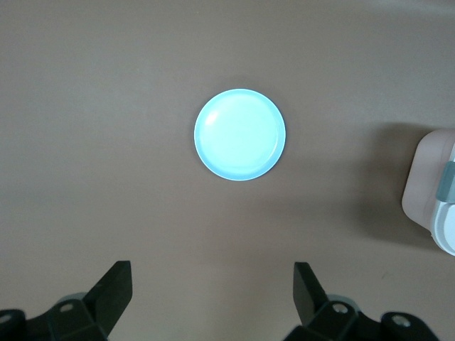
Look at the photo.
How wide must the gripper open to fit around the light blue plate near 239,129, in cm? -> The light blue plate near 239,129: about 18.7 centimeters.
